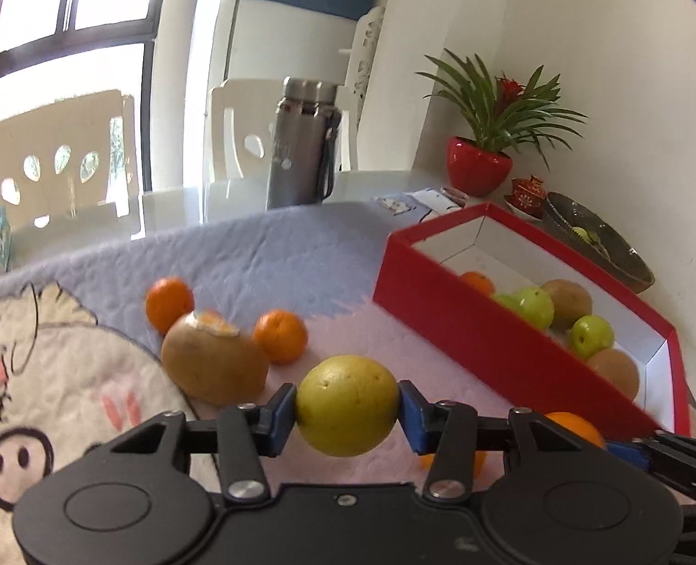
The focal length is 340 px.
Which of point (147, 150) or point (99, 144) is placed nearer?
point (99, 144)

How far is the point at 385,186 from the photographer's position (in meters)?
0.635

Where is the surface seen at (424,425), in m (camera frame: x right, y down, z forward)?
(0.023, 0.043, 0.095)

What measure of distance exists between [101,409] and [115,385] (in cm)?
2.0

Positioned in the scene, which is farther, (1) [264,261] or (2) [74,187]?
(2) [74,187]

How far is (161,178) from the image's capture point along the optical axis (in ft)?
5.378

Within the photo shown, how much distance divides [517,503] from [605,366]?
25.0 cm

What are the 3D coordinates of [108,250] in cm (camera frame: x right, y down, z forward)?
(-23.1, -3.6, 27.3)

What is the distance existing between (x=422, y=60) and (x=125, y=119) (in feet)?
2.160

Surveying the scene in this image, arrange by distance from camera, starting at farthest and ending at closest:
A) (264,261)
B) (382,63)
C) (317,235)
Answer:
(382,63), (317,235), (264,261)

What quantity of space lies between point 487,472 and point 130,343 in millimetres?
258

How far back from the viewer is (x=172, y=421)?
81 mm

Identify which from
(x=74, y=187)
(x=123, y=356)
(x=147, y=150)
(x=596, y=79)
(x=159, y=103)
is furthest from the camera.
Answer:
(x=147, y=150)

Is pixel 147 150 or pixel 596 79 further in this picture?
pixel 147 150

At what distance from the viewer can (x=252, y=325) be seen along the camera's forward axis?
24.9 cm

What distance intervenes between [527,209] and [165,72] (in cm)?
169.1

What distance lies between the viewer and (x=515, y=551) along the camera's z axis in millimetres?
38

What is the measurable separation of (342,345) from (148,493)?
0.204 metres

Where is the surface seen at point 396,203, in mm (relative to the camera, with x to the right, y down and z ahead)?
(67, -110, 467)

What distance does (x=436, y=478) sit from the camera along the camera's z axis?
0.060 meters

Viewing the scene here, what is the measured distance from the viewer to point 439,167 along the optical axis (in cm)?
83.5

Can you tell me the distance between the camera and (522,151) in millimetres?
734

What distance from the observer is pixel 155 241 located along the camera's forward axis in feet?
0.984
